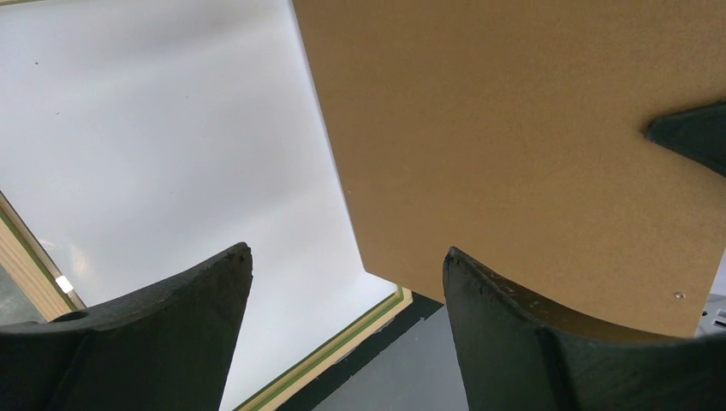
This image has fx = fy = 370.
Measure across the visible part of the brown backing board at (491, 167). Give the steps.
True size ≈ 29.4 cm
Edges: (338, 167), (705, 167)
Apparent size = 705 − 338 = 367 px
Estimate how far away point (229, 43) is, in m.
0.313
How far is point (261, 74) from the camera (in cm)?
33.7
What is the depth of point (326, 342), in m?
0.462
